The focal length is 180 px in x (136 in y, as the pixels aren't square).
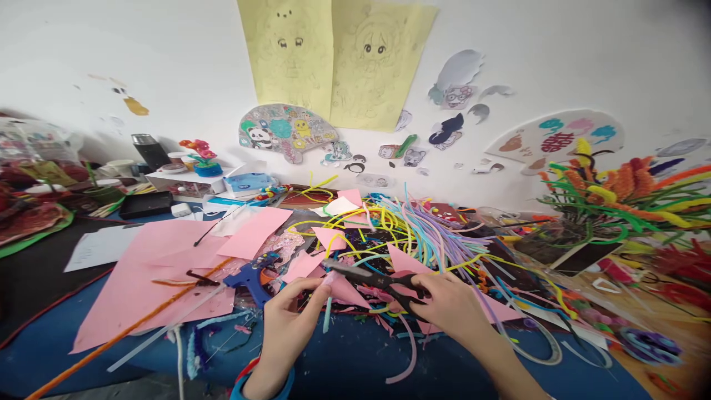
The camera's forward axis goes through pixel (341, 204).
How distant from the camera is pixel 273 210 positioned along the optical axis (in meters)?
0.52

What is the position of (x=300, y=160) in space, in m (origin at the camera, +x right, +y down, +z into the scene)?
(-0.145, -0.205, 0.614)

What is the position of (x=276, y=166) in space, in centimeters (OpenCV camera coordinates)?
(-24.5, -18.5, 65.4)

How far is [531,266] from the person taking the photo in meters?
0.46

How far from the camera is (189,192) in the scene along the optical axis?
641 mm

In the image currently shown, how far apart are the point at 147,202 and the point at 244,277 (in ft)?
1.84

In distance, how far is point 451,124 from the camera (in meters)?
0.49

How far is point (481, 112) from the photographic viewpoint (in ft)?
1.52

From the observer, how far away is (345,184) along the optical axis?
673 mm

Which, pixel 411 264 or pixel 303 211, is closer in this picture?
pixel 411 264

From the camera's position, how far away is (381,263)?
407 mm

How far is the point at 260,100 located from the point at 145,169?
60.3 centimetres

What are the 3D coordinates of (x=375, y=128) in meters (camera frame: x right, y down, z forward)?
(0.097, -0.296, 0.518)

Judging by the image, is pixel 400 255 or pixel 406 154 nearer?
pixel 400 255

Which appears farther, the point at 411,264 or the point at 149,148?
the point at 149,148

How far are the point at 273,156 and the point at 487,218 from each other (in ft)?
2.86

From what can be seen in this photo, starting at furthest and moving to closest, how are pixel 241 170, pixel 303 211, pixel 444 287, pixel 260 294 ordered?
pixel 241 170
pixel 303 211
pixel 260 294
pixel 444 287

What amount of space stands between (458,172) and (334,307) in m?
0.63

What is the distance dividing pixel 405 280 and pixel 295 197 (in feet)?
1.60

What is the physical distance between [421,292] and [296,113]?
0.62 meters

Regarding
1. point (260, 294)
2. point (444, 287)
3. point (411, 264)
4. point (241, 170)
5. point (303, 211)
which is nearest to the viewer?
point (444, 287)

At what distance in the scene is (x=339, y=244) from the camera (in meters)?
0.41

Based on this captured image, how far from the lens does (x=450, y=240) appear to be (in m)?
0.44
